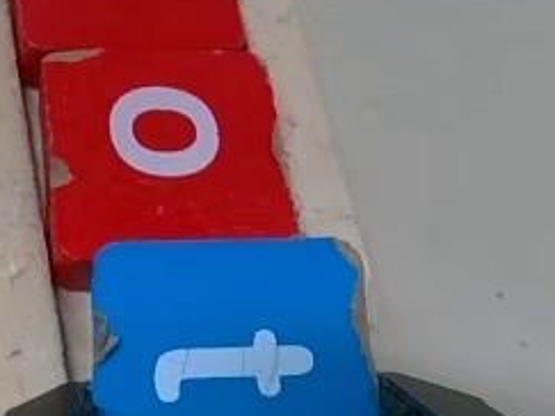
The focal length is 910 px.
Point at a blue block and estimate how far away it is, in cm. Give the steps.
Location: (234, 373)
Endpoints: (92, 387), (373, 379)
Apparent size = √((373 - 92)² + (387 - 379)²) = 281 px
Physical size ≈ 2.9 cm
Distance = focal length × physical size / apparent size = 910 × 2.9 / 281 = 9.4 cm
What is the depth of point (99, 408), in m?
0.091
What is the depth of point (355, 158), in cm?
12.4
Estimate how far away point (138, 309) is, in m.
0.095
